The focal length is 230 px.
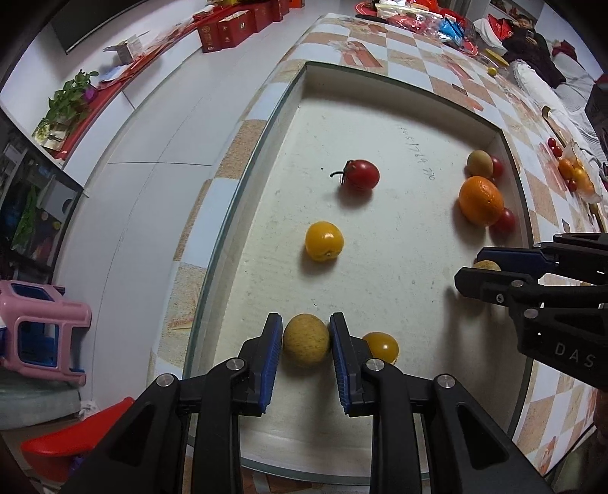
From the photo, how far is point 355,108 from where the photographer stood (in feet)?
0.59

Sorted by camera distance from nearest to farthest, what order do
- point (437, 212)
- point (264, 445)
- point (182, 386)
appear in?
point (182, 386) < point (264, 445) < point (437, 212)

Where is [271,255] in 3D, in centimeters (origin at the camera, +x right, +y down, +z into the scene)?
(-2.1, -0.2, 14.0)

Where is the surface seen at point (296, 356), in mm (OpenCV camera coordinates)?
(-5, 47, 107)

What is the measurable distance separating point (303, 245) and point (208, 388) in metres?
0.10

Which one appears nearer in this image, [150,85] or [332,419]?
[332,419]

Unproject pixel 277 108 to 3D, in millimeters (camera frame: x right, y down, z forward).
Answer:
(-20, -105, 139)

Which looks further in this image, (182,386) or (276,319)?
(276,319)

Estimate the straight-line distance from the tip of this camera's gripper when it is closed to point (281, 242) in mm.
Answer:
49

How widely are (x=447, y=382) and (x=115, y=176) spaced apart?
1369 millimetres

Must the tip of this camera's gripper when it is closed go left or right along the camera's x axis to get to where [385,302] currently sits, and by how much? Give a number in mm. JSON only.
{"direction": "right", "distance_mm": 47}

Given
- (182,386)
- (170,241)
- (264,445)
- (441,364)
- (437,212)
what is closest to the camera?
(182,386)

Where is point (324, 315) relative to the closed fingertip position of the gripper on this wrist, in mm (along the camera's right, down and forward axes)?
(10, -3, 0)

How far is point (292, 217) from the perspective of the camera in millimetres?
147

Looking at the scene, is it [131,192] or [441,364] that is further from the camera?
[131,192]

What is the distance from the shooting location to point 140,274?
724 millimetres

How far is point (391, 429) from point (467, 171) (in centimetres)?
21.1

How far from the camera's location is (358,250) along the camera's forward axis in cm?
14.1

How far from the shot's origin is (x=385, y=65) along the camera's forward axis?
0.22 meters

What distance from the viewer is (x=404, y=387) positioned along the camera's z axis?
6.5 cm

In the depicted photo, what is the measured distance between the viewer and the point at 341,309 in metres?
0.13

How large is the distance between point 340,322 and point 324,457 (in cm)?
8.8

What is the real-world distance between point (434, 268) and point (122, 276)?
39.34 inches

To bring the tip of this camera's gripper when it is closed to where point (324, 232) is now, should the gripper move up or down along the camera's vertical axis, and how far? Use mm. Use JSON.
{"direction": "up", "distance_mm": 49}

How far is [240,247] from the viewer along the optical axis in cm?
13.7

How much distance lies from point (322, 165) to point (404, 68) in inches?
9.54

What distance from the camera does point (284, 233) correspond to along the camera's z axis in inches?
5.67
